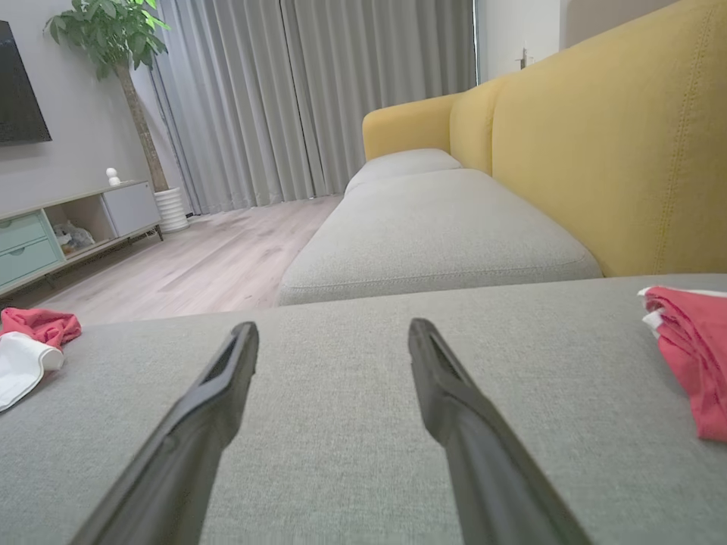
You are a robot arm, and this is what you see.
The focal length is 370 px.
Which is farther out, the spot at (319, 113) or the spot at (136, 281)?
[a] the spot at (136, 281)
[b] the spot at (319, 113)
b
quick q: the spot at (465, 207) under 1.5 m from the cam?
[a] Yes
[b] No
a
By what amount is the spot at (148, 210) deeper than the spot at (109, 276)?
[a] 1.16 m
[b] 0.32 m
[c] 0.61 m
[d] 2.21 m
c
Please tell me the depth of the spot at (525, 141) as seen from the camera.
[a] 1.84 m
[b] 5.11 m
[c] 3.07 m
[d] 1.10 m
d
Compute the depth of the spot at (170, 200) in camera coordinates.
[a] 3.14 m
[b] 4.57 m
a
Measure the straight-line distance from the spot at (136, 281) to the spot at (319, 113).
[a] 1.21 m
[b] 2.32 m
b
